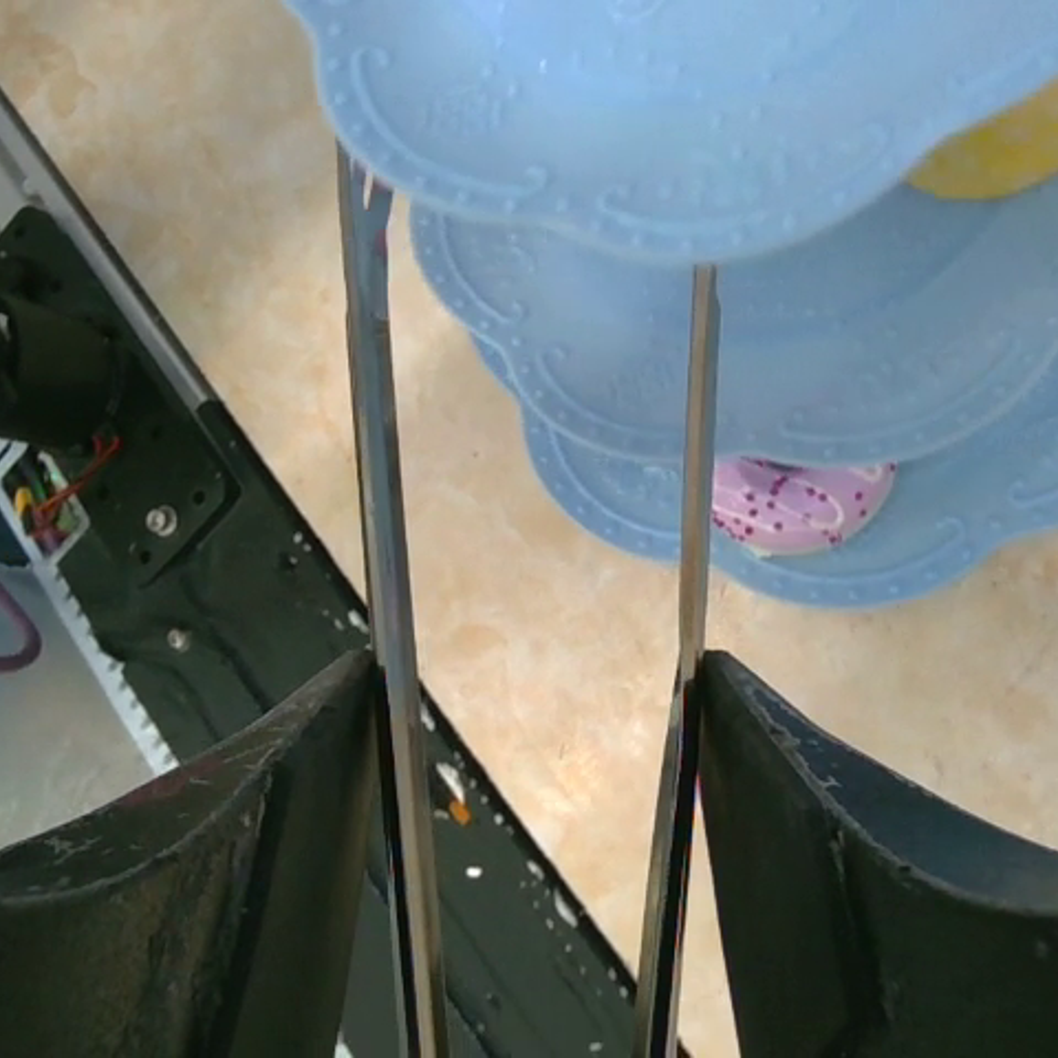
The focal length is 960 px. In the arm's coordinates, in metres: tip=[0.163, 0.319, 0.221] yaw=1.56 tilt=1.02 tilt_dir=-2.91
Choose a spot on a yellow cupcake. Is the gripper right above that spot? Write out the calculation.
Yellow cupcake: pixel (1034, 142)
Where the gripper would land: (751, 649)
Offset right in the picture ≈ 0.085 m
Offset up in the picture ≈ 0.115 m
Picture right, in the arm's axes = (cos(yaw), sin(yaw)) = (cos(1.56), sin(1.56)) = (0.011, 1.000)
Picture up, in the arm's axes = (-sin(yaw), cos(yaw)) = (-1.000, 0.011)
Move = offset right · picture right + offset up · picture up = 0.085 · (0.011, 1.000) + 0.115 · (-1.000, 0.011) = (-0.114, 0.086) m
New position = tip + move = (0.163, 0.319) + (-0.114, 0.086) = (0.049, 0.405) m
Distance to move = √((-0.114)² + 0.086²) = 0.143 m
Lined up (within 0.02 m)? 0.143 ≥ 0.02, so no
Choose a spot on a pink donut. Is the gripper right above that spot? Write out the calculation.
Pink donut: pixel (787, 508)
Where the gripper would land: (751, 649)
Offset right in the picture ≈ 0.019 m
Offset up in the picture ≈ 0.045 m
Picture right, in the arm's axes = (cos(yaw), sin(yaw)) = (cos(1.56), sin(1.56)) = (0.011, 1.000)
Picture up, in the arm's axes = (-sin(yaw), cos(yaw)) = (-1.000, 0.011)
Move = offset right · picture right + offset up · picture up = 0.019 · (0.011, 1.000) + 0.045 · (-1.000, 0.011) = (-0.045, 0.019) m
New position = tip + move = (0.163, 0.319) + (-0.045, 0.019) = (0.118, 0.338) m
Distance to move = √((-0.045)² + 0.019²) = 0.049 m
Lined up (within 0.02 m)? 0.049 ≥ 0.02, so no
